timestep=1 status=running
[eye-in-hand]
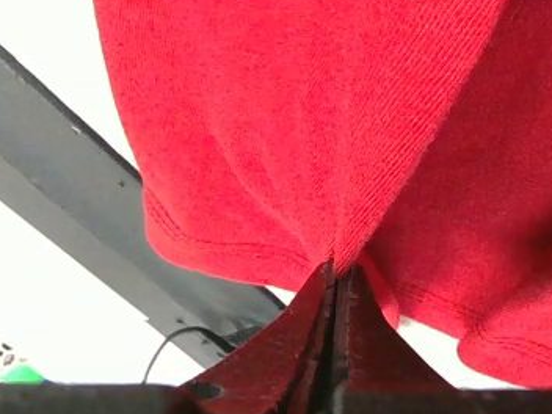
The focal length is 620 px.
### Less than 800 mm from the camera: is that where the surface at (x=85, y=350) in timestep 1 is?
yep

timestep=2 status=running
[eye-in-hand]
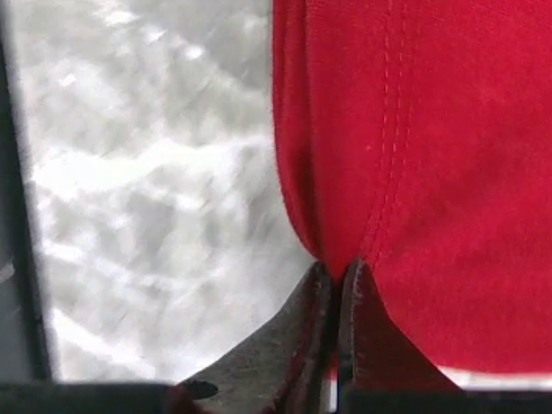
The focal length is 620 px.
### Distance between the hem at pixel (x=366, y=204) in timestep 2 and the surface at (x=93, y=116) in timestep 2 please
around 65 mm

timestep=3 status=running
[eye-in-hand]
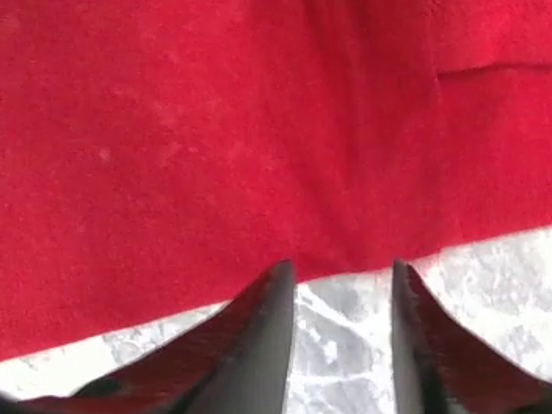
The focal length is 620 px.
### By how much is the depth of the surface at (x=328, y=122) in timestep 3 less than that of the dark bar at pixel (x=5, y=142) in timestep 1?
86 mm

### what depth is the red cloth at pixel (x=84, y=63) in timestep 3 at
around 172 mm

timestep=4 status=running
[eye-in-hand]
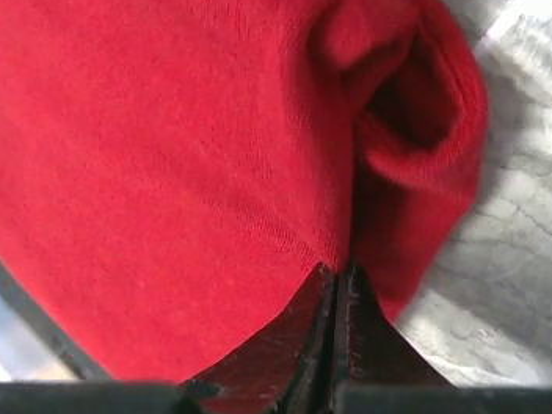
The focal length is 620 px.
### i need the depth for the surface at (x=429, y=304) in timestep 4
around 152 mm

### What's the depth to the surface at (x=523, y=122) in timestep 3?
around 194 mm

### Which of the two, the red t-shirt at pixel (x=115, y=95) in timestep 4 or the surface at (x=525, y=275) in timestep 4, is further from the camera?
the red t-shirt at pixel (x=115, y=95) in timestep 4

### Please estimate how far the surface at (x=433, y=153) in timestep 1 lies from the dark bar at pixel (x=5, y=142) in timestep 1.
around 197 mm

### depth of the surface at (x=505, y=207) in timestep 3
around 206 mm

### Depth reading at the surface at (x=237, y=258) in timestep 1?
around 208 mm

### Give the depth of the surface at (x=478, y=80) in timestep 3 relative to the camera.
around 187 mm

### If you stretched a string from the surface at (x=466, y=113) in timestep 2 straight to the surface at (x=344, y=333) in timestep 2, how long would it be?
around 65 mm

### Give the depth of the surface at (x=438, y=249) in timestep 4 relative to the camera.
around 135 mm

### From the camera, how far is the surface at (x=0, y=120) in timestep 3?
around 176 mm

